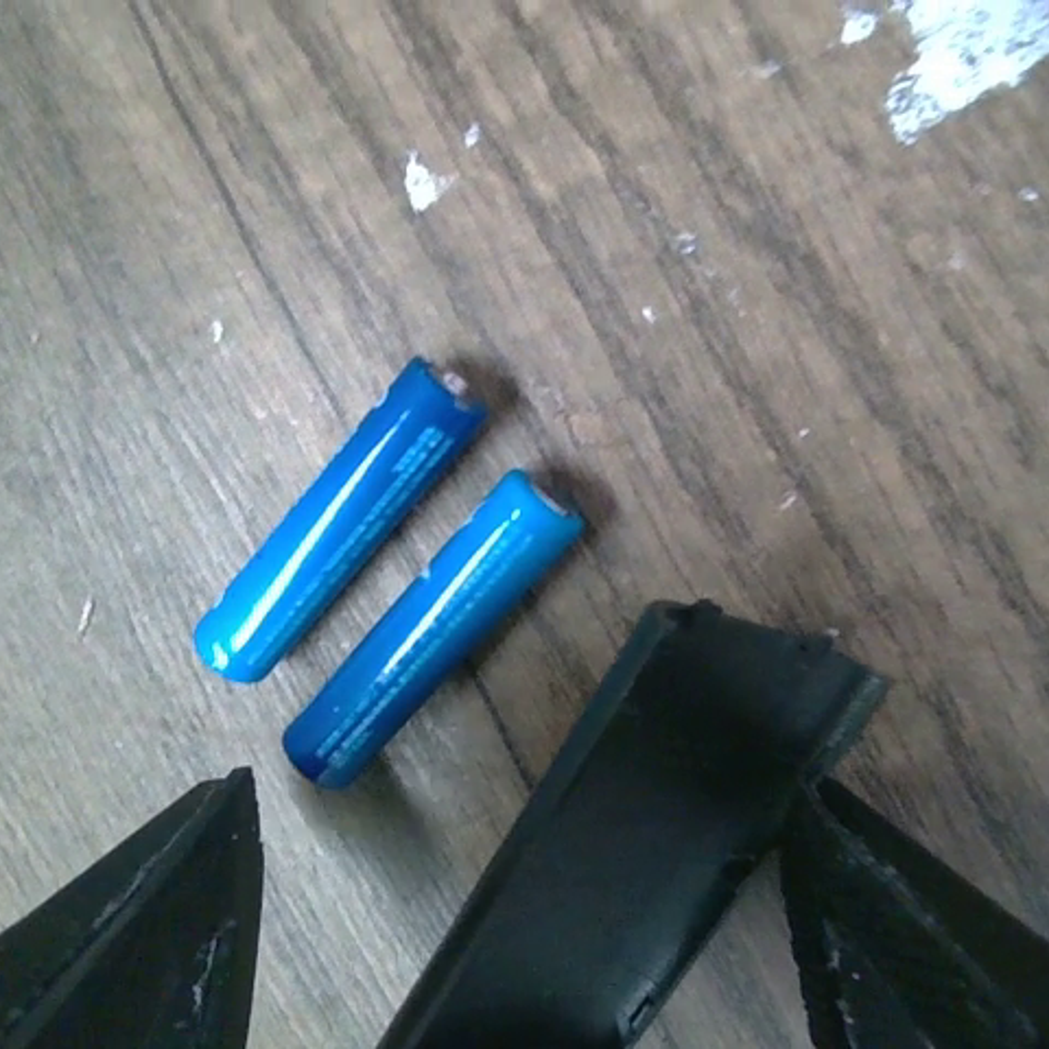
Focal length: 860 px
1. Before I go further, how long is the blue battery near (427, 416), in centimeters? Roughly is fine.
4
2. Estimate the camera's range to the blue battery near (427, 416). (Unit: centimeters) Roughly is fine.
9
